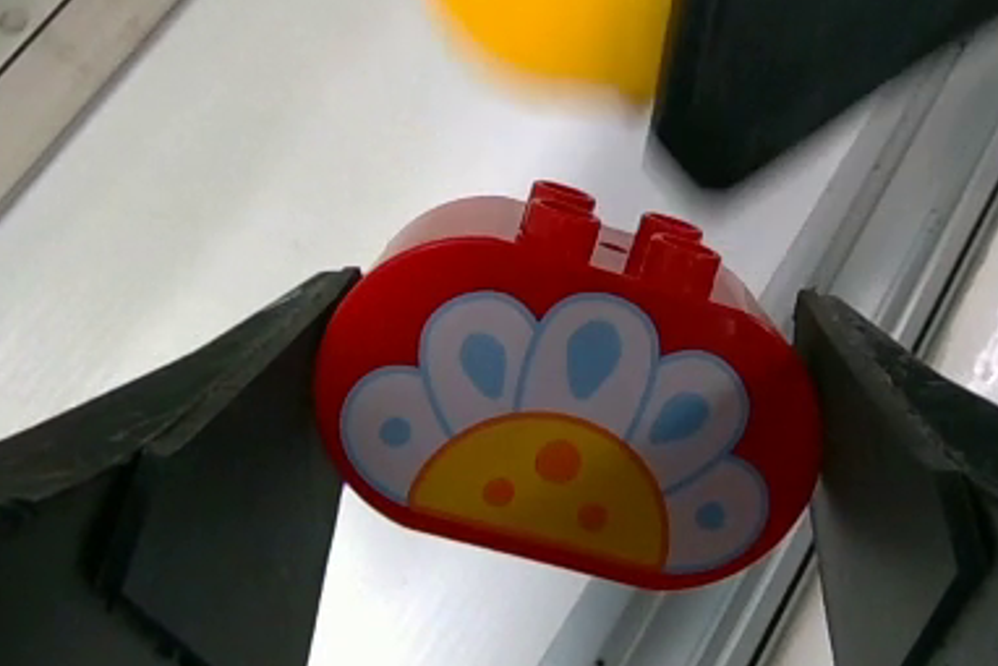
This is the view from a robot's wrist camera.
**Question:** For the yellow lego at (563, 3) to reach the red lego at (552, 385), which vertical direction in the image does it need to move?
**Answer:** Down

**Question:** Would you say the red lego at (552, 385) is narrower than 83mm?
**Answer:** Yes

